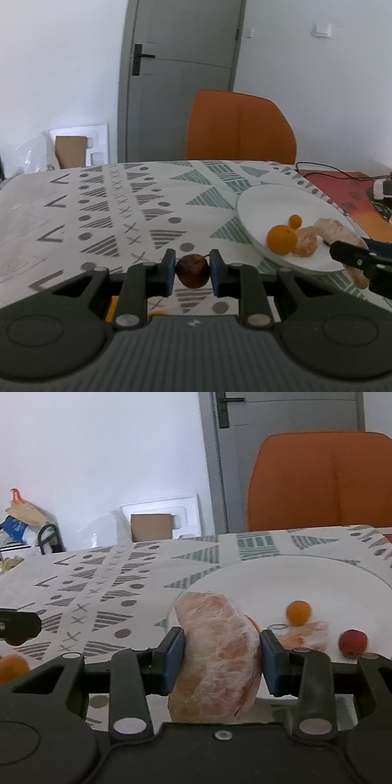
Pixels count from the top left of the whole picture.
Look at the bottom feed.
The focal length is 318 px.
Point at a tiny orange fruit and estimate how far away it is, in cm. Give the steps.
Location: (298, 612)
Edge pixels: (285, 613), (311, 613)
Size in pixels = 311 - 285 = 26 px
True size ≈ 2.5 cm
Distance = focal length × true size / size in pixels = 318 × 2.5 / 26 = 30.6 cm
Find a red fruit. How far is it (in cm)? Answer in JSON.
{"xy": [353, 642], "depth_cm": 23.2}
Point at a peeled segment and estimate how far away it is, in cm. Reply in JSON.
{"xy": [304, 635], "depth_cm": 24.8}
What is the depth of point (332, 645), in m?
0.258
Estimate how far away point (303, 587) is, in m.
0.329
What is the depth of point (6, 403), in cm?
150.0
